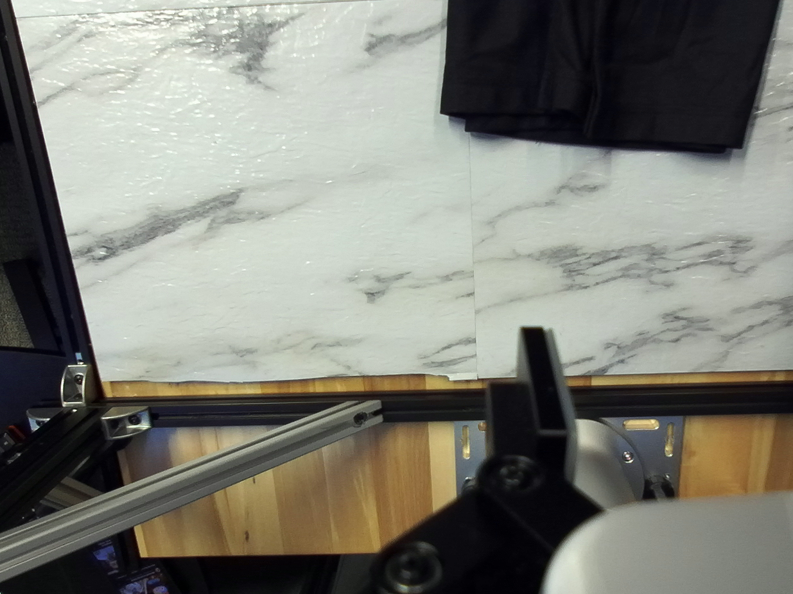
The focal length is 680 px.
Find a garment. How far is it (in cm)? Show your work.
Pixel: (578, 67)
Edge pixels: (444, 71), (761, 71)
Apparent size = 761 − 444 = 317 px
True size ≈ 20.8 cm
Distance = focal length × true size ÷ apparent size = 680 × 20.8 ÷ 317 = 44.6 cm
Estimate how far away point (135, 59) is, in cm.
46.7
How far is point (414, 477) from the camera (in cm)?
57.9
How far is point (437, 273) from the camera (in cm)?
51.2
